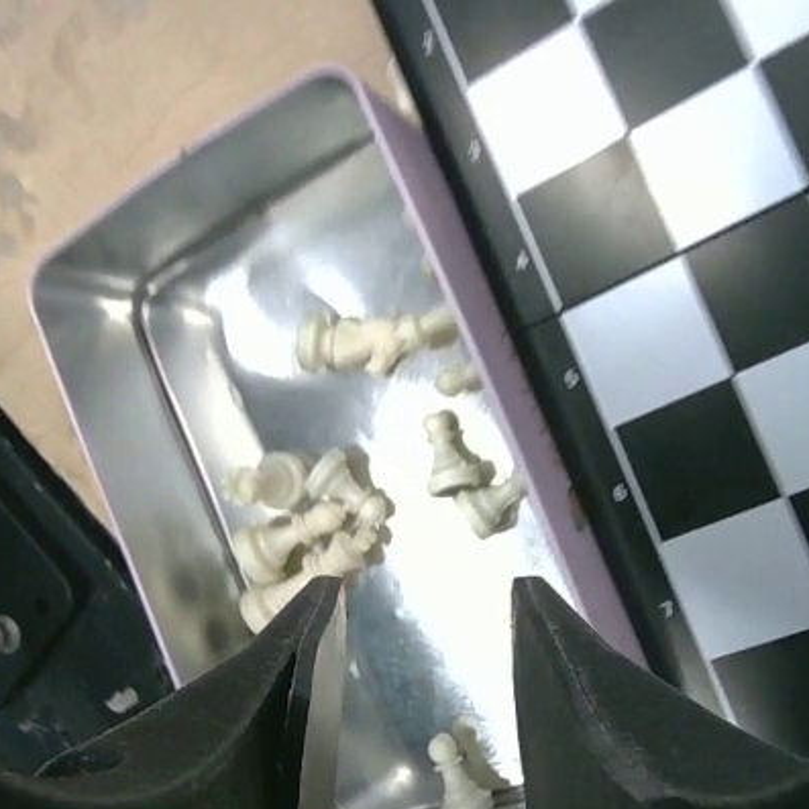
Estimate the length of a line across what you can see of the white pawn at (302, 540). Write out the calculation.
True size ≈ 3.1 cm
Edge pixels: (240, 561), (339, 529)
Size in pixels = √((339 - 240)² + (561 - 529)²) = 104 px
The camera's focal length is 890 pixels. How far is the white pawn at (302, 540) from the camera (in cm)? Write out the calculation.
Depth = focal length × true size / size in pixels = 890 × 3.1 / 104 = 26.5 cm
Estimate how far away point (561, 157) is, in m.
0.221
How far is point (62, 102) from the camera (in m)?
0.295
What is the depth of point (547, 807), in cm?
9.7
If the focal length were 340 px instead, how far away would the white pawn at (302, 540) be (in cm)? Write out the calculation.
Depth = focal length × true size / size in pixels = 340 × 3.1 / 104 = 10.1 cm
